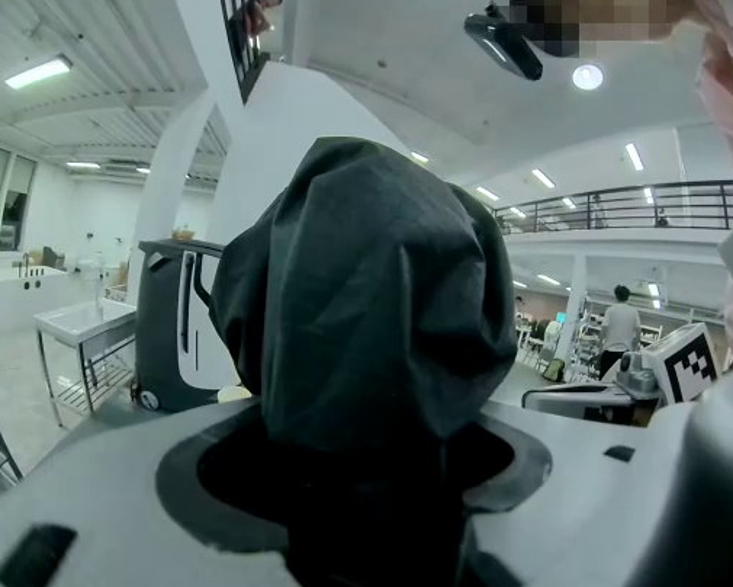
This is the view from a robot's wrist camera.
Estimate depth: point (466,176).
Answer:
684.7 centimetres.
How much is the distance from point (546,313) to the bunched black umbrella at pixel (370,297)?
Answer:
801.3 centimetres.
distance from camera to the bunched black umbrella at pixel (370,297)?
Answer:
6.9 centimetres.
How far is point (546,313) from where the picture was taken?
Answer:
576.7 centimetres.
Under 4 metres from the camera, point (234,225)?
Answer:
Yes.
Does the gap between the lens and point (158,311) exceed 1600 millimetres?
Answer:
No.
